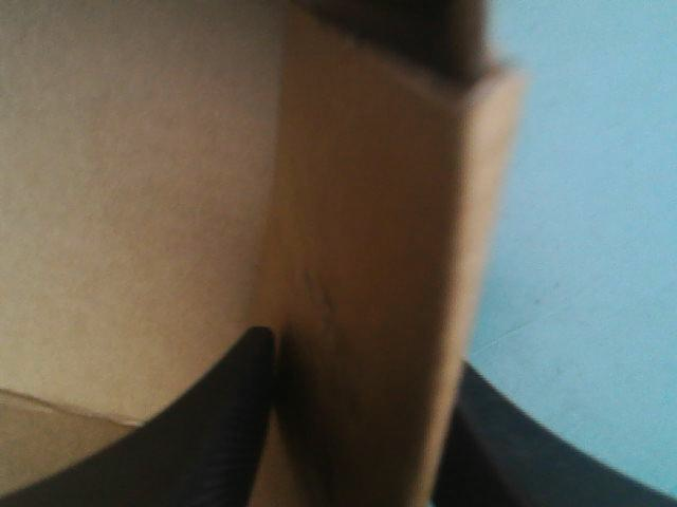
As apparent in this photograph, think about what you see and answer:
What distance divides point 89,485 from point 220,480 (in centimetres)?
1.9

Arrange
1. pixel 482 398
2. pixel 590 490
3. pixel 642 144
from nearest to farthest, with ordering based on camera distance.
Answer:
pixel 590 490 → pixel 482 398 → pixel 642 144

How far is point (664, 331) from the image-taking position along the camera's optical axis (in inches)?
8.07

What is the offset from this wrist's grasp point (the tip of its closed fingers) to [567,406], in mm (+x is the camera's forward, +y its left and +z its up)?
(85, -89, -38)

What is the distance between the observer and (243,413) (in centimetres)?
9.1

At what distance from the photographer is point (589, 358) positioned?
207mm

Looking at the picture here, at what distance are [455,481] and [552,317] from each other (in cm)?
13.9

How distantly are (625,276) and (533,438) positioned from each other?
155 mm

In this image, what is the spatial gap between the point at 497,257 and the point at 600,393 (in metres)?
0.07

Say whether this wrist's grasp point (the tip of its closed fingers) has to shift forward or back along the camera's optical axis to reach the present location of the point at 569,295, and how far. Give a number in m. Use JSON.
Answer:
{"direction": "forward", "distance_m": 0.086}

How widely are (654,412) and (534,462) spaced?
170mm

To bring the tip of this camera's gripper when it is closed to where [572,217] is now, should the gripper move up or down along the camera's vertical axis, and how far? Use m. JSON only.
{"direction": "up", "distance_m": 0.037}

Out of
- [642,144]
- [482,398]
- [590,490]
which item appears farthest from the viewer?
[642,144]

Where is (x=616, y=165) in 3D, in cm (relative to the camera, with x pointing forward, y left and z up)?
(20.5, -10.9, 2.5)

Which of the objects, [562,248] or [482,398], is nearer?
[482,398]

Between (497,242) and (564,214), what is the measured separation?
2.8 centimetres

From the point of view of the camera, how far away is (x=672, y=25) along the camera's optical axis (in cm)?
19.0

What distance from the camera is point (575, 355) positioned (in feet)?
0.68

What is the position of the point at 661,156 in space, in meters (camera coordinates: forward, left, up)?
(0.205, -0.126, 0.028)

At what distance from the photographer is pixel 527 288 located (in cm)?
20.9

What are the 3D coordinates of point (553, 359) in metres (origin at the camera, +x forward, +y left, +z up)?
(0.208, -0.085, -0.052)

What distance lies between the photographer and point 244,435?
0.306ft

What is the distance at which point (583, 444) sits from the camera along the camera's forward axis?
207 millimetres

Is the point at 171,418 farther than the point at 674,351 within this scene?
No

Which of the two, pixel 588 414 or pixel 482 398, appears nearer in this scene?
pixel 482 398

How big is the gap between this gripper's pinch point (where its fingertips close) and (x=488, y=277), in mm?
107

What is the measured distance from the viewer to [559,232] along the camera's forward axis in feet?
0.69
